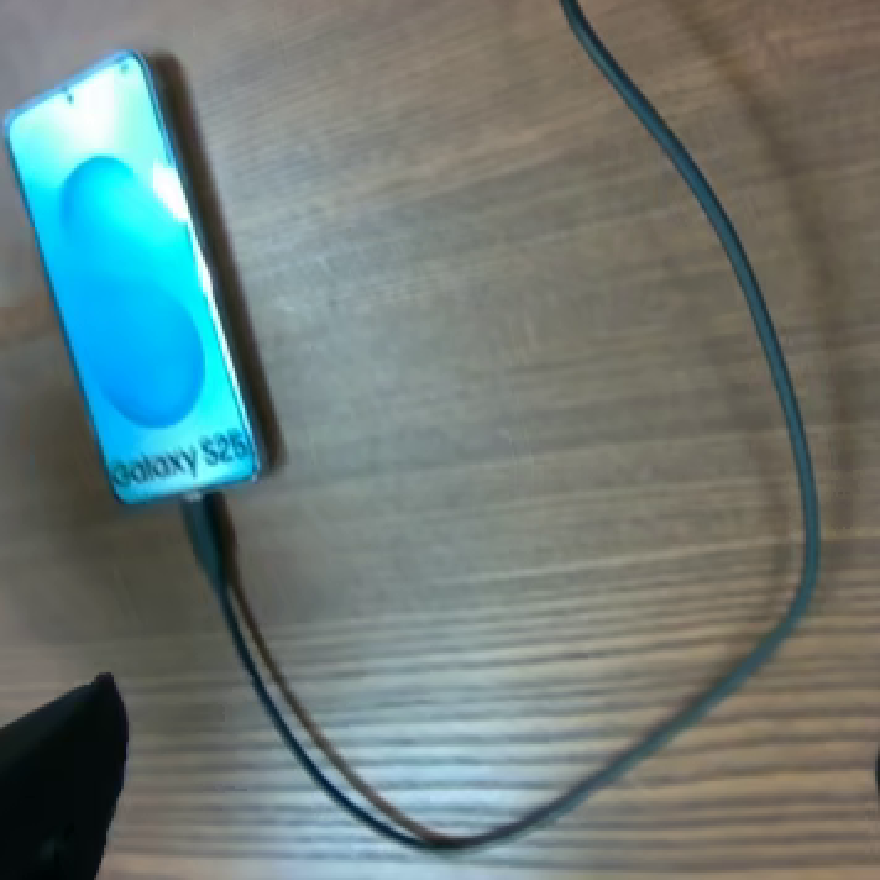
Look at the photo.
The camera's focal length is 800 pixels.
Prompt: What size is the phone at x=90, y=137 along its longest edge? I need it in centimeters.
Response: It's about 14.5 cm long.

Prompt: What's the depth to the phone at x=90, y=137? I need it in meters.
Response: I'd estimate 0.268 m.

